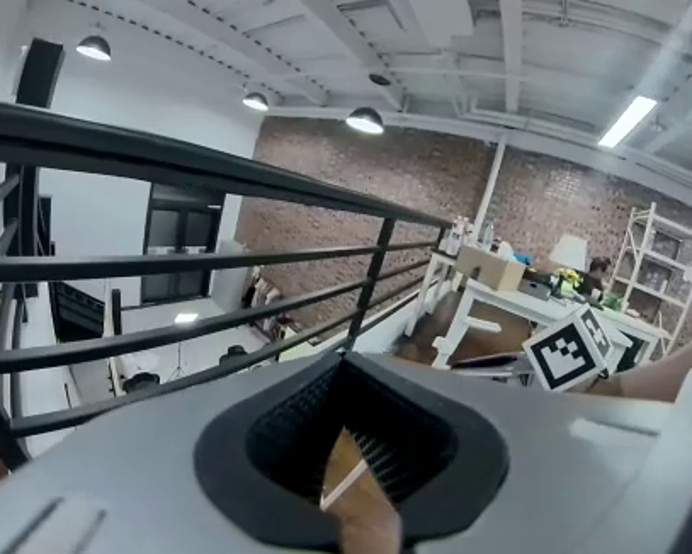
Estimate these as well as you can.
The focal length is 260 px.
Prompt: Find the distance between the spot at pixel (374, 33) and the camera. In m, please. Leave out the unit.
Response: 2.29

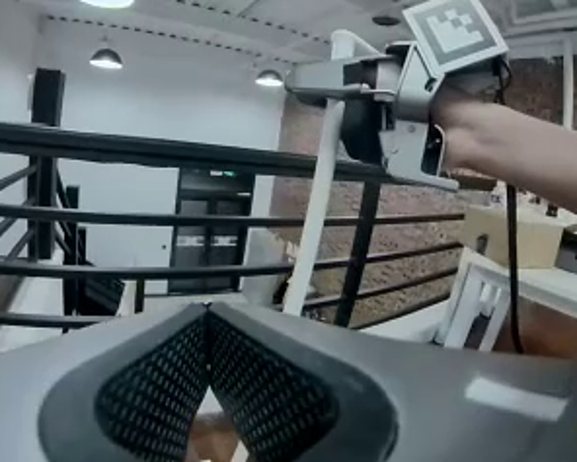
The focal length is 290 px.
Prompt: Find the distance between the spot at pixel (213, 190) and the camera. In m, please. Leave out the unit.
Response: 6.82

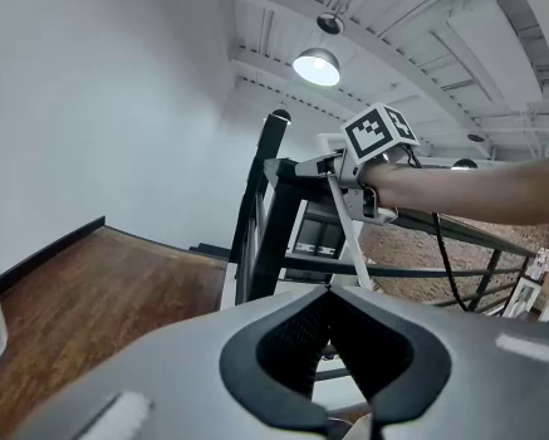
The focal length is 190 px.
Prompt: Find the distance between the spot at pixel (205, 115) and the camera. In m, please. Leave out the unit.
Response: 3.41

